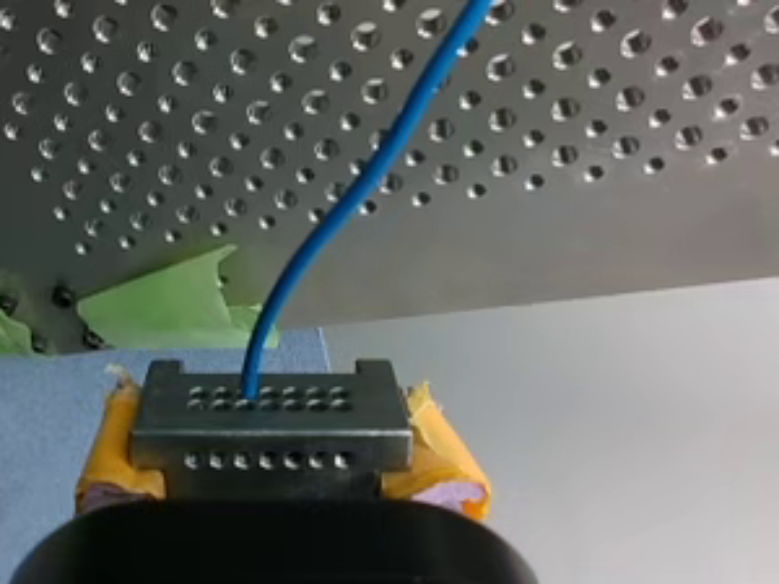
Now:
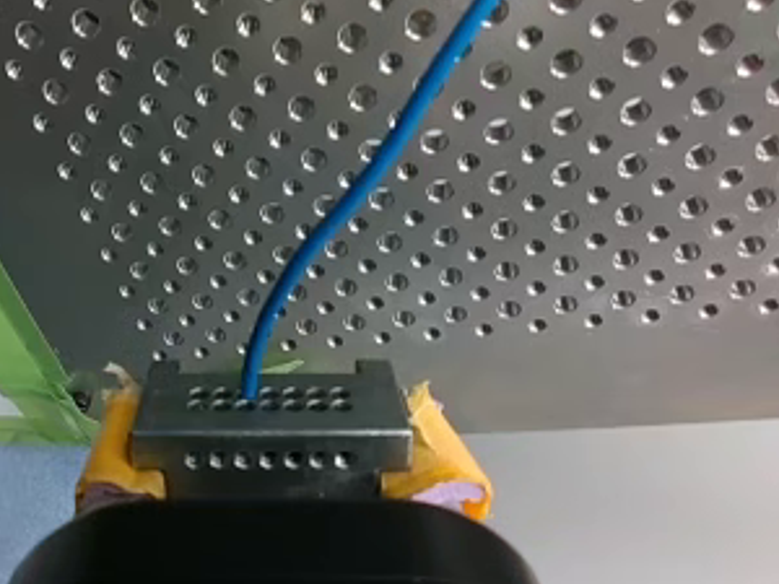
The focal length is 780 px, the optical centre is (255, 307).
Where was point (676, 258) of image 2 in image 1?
[617, 108]
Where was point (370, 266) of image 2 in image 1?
[298, 132]
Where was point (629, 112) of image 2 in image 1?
out of view
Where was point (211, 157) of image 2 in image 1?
[113, 6]
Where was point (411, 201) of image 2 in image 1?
[336, 51]
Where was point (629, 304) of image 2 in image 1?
[573, 161]
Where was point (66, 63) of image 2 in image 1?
out of view
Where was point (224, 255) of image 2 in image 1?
[140, 126]
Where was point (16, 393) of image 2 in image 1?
out of view
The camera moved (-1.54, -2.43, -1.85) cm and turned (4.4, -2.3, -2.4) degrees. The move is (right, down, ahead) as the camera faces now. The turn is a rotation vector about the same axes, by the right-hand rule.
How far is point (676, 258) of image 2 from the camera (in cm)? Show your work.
Match in image 1: (617, 108)
Lens distortion: small
Corrected for the turn = (617, 108) rotated by (-4.4, 2.3, 2.4) degrees = (657, 183)
Disparity in y = 183 − 258 = -75 px
Pixels from centre = 183 − 307 = -124 px
Depth = (focal length × move down − pixels from centre × move ahead) / disparity = (780 × (-2.43) − (-124) × (-1.85)) / (-75) = (-1895.4 − 229.4) / (-75) = -2124.8 / (-75) = 28.3 cm
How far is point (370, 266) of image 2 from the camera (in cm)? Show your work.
Match in image 1: (298, 132)
Lens distortion: small
Corrected for the turn = (298, 132) rotated by (-4.4, 2.3, 2.4) degrees = (335, 196)
Disparity in y = 196 − 266 = -70 px
Pixels from centre = 196 − 307 = -111 px
Depth = (focal length × move down − pixels from centre × move ahead) / disparity = (780 × (-2.43) − (-111) × (-1.85)) / (-70) = (-1895.4 − 205.35) / (-70) = -2100.75 / (-70) = 30.0 cm
